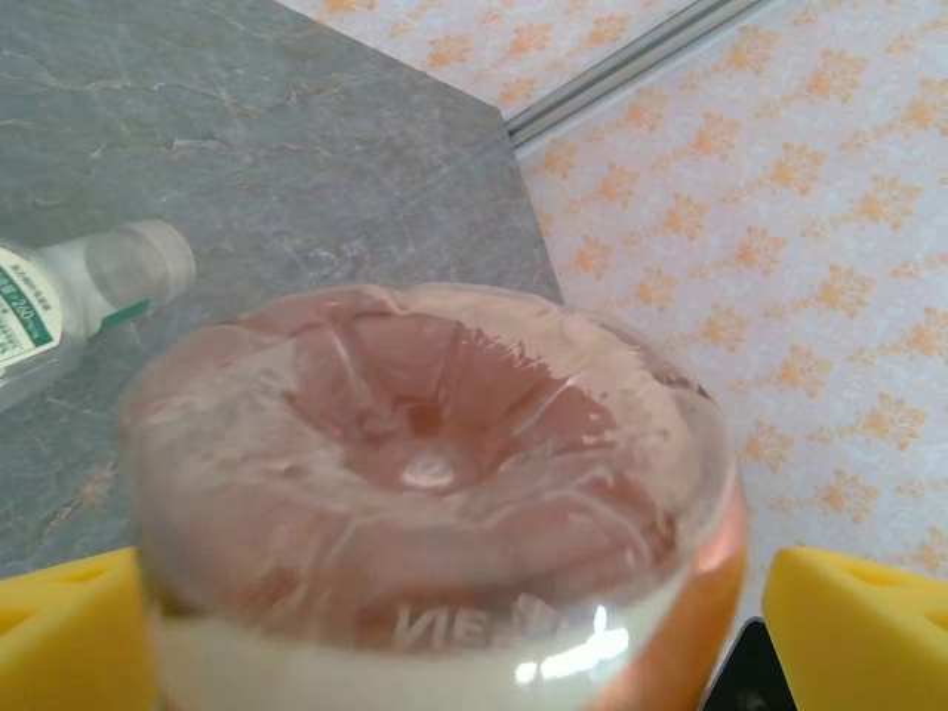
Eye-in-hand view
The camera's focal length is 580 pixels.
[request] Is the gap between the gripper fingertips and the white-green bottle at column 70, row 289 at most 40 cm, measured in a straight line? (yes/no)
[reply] Yes
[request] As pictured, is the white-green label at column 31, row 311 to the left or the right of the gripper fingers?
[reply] left
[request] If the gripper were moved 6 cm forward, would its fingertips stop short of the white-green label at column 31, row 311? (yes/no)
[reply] Yes
